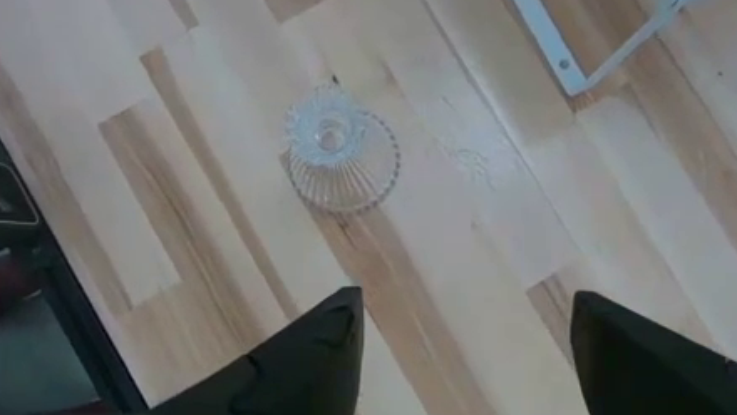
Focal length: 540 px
Distance of the bare table @ x=685, y=251 from the lens? As far as I can tell, the bare table @ x=685, y=251 is 32.7 cm from the camera.
Depth of point x=642, y=62 from the viewer? Relative to the camera, point x=642, y=62 sits at a depth of 34.4 cm.
Distance of point x=25, y=367 from the lens? Looking through the camera, point x=25, y=367 is about 104.6 cm away.
